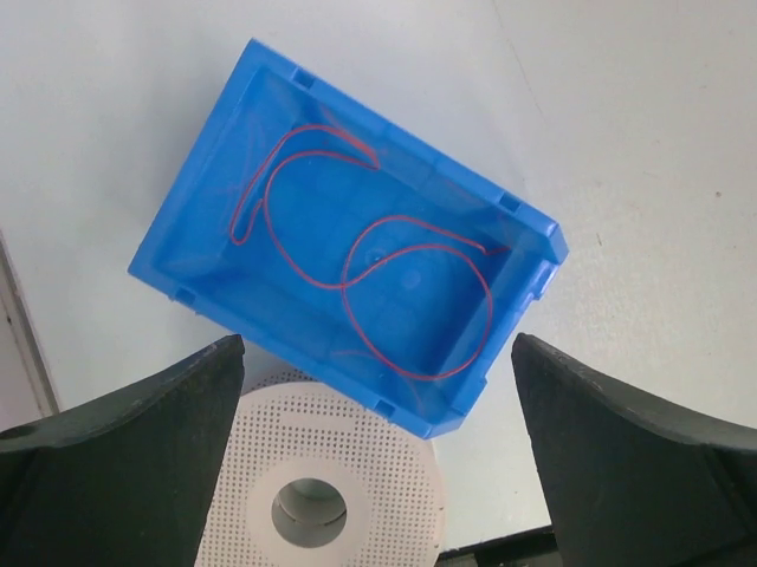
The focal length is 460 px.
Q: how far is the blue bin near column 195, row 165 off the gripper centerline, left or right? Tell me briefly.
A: From here, 0.105 m left.
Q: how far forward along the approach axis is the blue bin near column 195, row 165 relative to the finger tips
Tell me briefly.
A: About 0.142 m.
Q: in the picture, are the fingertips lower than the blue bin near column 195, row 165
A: Yes.
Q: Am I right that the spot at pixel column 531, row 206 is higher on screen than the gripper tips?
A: Yes.
